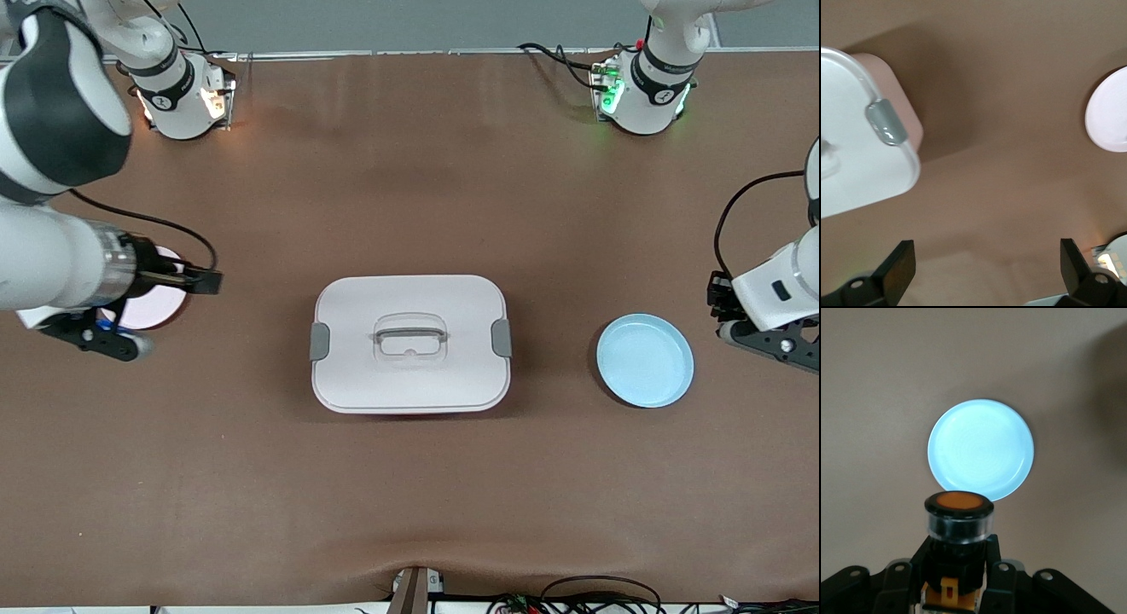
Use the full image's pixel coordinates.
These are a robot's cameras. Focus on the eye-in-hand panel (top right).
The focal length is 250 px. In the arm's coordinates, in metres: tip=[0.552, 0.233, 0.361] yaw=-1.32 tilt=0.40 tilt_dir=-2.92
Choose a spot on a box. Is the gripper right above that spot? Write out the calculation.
Box: pixel (836, 146)
Where the gripper would land: (997, 92)
Offset right in the image: about -0.234 m
Offset up in the image: about -0.030 m
Image right, in the arm's axes = (cos(yaw), sin(yaw)) = (cos(-1.32), sin(-1.32)) = (0.248, -0.969)
Image up, in the arm's axes = (-sin(yaw), cos(yaw)) = (0.969, 0.248)
Move = offset right * image right + offset up * image up = -0.234 * (0.248, -0.969) + (-0.030) * (0.969, 0.248) = (-0.087, 0.219) m
Goal = tip + move = (0.552, 0.233) + (-0.087, 0.219) = (0.465, 0.452) m
Distance to move = sqrt((-0.087)^2 + 0.219^2) = 0.236 m
Lined up (within 0.02 m)? 0.236 >= 0.02, so no
